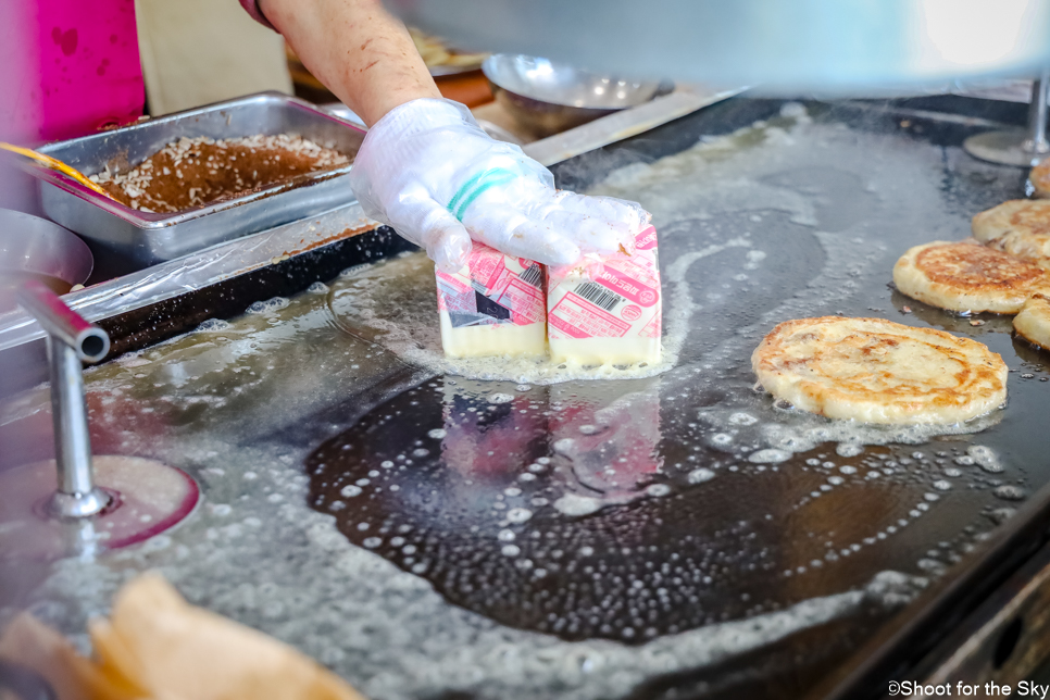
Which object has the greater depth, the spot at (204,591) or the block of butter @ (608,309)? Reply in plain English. Between the spot at (204,591) and the block of butter @ (608,309), the one lying at greater depth is the block of butter @ (608,309).
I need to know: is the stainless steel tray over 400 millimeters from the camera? Yes
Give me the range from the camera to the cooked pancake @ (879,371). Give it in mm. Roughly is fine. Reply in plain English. The estimated depth of the cooked pancake @ (879,371) from the camera is 902 millimeters.
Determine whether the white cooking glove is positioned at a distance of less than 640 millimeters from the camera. No
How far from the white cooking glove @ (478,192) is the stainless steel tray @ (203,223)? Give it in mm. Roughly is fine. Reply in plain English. Taking depth into account, the stainless steel tray @ (203,223) and the white cooking glove @ (478,192) are 206 millimeters apart.
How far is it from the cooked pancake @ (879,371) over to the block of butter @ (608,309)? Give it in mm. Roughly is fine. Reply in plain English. distance from the cooked pancake @ (879,371) to the block of butter @ (608,309) is roughly 175 millimeters
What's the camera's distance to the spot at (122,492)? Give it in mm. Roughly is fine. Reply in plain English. From the viewpoint of this photo, the spot at (122,492) is 807 millimeters away.
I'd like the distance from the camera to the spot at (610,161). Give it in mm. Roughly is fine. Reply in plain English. The distance from the camera to the spot at (610,161) comes out to 1211 millimeters.
